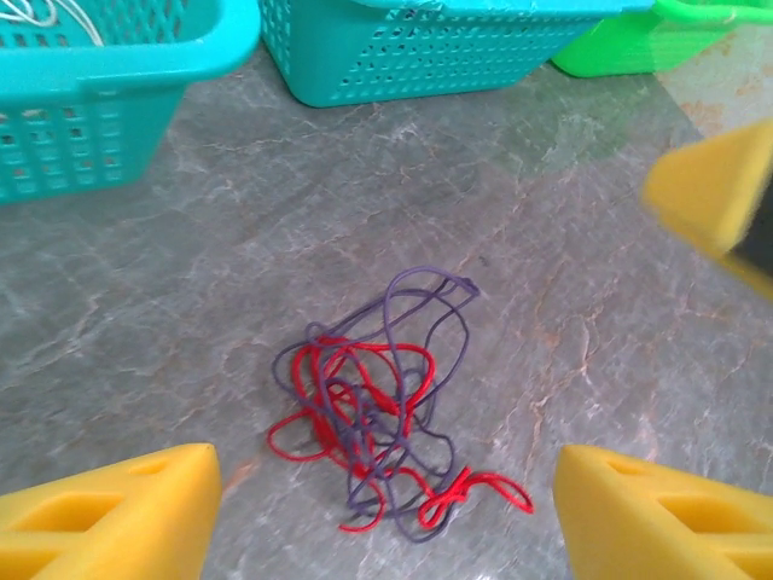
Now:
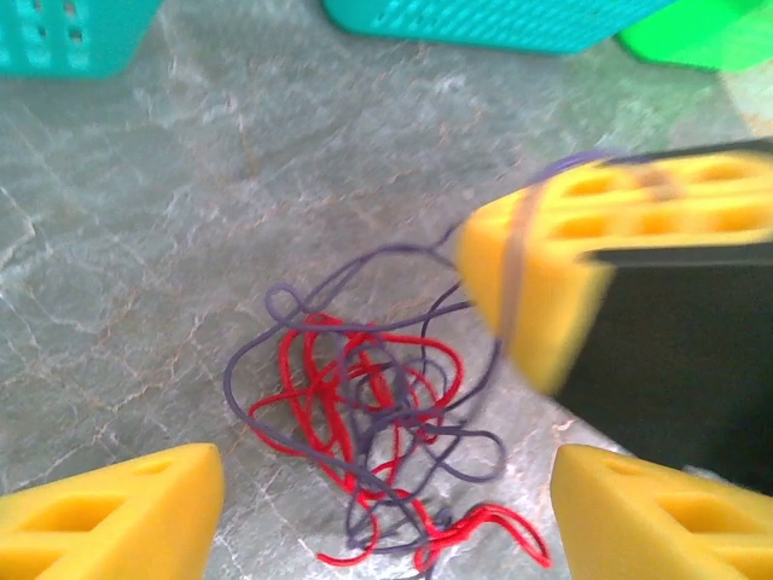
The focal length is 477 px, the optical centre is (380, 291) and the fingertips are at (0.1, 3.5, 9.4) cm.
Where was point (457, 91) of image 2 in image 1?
[410, 137]
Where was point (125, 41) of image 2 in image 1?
[145, 156]
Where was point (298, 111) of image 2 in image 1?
[281, 179]
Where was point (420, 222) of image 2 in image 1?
[393, 252]
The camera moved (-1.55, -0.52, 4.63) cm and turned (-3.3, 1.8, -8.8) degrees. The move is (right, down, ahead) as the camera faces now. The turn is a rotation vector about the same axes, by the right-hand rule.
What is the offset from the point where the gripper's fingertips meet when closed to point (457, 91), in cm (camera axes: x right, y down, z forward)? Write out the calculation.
In image 1: (410, 137)
Lens distortion: small
Corrected for the turn = (410, 137) rotated by (3.3, -1.8, 8.8) degrees = (421, 112)
Disparity in x = 421 − 457 = -36 px
Pixels from centre = 421 − 380 = 41 px
Depth = (focal length × move right − pixels from centre × move ahead) ÷ disparity = (477 × (-1.55) − 41 × 4.63) ÷ (-36) = (-739.35 − 189.83) ÷ (-36) = -929.18 ÷ (-36) = 25.8 cm
Right of the camera = (x − centre x) × depth ÷ focal length = (457 − 380) × 25.8 ÷ 477 = 4.2 cm
Down from the camera = (y − centre y) × depth ÷ focal length = (91 − 291) × 25.8 ÷ 477 = -10.8 cm
From the fingertips = (right, down, depth) − fingertips = (4.2, -10.8, 25.8) − (0.1, 3.5, 9.4) = (4.1, -14.3, 16.4) cm
Would closing now pinch that exact spot? no
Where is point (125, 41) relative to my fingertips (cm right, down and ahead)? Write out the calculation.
In image 1: (145, 156)
Lens distortion: small
Corrected for the turn = (145, 156) rotated by (3.3, -1.8, 8.8) degrees = (148, 86)
Disparity in y = 86 − 41 = 45 px
Pixels from centre = 86 − 291 = -205 px
Depth = (focal length × move down − pixels from centre × move ahead) ÷ disparity = (477 × (-0.52) − (-205) × 4.63) ÷ 45 = (-248.04 − (-949.15)) ÷ 45 = 701.11 ÷ 45 = 15.6 cm
Right of the camera ≈ -8.5 cm
Down from the camera ≈ -8.3 cm
From the fingertips = (right, down, depth) − fingertips = (-8.5, -8.3, 15.6) − (0.1, 3.5, 9.4) = (-8.6, -11.8, 6.2) cm
Would closing now pinch that exact spot? no
